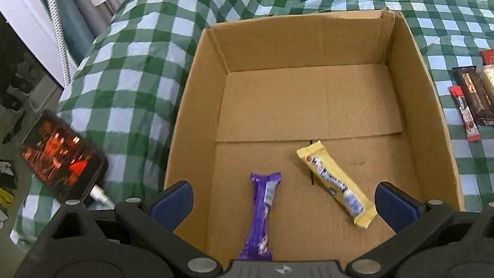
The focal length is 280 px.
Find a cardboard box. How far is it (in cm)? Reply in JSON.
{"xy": [425, 98], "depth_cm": 28.6}
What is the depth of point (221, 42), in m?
0.40
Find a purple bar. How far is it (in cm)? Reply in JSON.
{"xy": [262, 218], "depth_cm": 29.3}
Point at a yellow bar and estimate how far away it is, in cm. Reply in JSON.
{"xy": [337, 185], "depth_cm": 30.3}
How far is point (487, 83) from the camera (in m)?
0.38
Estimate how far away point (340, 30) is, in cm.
37.6
